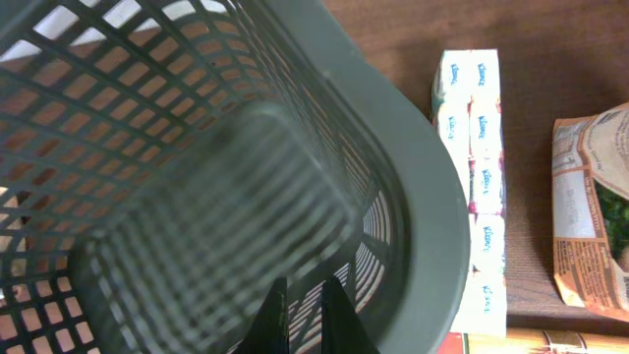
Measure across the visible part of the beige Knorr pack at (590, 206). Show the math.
Physical span ≈ 17.4 cm
Opposite edges: (590, 117), (590, 310)
Span in pixels = 310 − 117 = 193 px
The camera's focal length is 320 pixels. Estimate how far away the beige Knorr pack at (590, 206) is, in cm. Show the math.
Depth = focal length × physical span / span in pixels = 320 × 17.4 / 193 = 28.8 cm
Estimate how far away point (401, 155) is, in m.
0.11
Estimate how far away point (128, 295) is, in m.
0.41
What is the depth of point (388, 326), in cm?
10.4
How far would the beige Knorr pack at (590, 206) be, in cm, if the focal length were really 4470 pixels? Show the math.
Depth = focal length × physical span / span in pixels = 4470 × 17.4 / 193 = 403.0 cm
